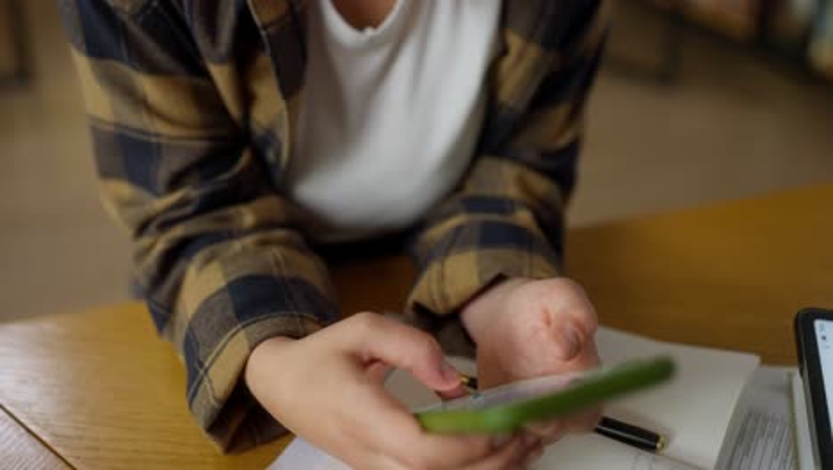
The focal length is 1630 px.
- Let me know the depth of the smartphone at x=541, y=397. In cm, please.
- The camera is 86 centimeters from the smartphone at x=541, y=397.
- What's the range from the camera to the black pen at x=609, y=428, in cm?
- Around 110 centimeters.
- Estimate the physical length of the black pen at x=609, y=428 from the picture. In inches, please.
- Maybe 6 inches.
